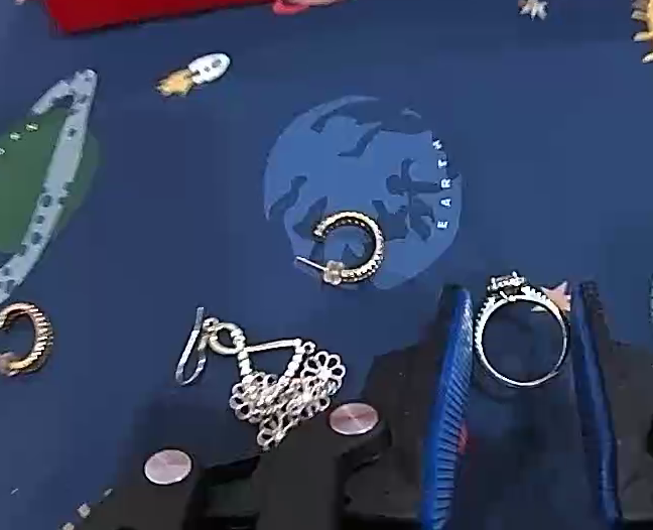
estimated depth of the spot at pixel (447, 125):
6 in
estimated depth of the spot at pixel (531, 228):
6 in
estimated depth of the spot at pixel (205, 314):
6 in
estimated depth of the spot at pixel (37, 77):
7 in
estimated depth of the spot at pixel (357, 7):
7 in
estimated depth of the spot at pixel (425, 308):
6 in
